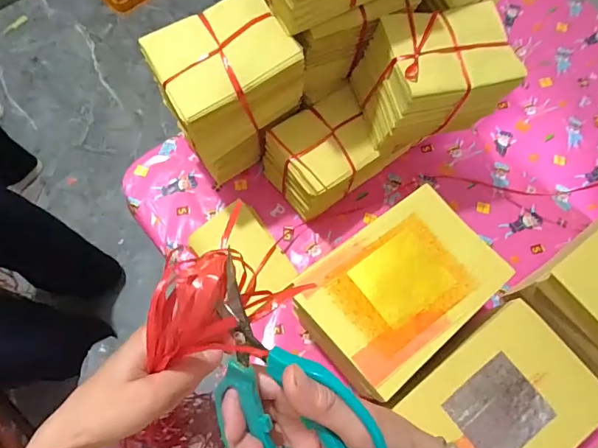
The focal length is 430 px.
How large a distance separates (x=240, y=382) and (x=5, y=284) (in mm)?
1380

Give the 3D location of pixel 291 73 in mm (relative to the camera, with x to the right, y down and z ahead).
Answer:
(-10, -187, 537)

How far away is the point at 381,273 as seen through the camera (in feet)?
1.785

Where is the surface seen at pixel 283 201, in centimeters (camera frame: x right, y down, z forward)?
(-2.7, -3.8, 72.9)

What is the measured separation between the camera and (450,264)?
552 millimetres

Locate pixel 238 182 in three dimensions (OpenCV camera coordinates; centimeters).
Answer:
(-10.3, -7.1, 72.8)

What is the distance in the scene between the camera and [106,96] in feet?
5.333

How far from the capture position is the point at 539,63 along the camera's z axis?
0.870 m

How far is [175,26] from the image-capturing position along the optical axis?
510 mm

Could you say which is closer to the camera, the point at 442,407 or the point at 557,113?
the point at 442,407

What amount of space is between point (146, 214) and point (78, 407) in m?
0.461

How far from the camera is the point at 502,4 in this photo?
91.3cm

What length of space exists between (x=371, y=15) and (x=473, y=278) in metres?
0.355

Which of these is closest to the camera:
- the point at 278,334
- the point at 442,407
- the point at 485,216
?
the point at 442,407

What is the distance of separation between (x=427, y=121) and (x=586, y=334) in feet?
1.088

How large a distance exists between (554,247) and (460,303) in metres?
0.308

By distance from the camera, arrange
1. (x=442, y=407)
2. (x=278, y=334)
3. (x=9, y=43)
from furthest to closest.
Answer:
1. (x=9, y=43)
2. (x=278, y=334)
3. (x=442, y=407)

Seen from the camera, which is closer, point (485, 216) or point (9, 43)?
point (485, 216)

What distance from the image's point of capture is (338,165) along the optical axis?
24.31 inches

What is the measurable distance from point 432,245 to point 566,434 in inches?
10.37

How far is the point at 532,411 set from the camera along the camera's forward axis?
20.36 inches

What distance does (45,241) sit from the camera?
117.2 cm
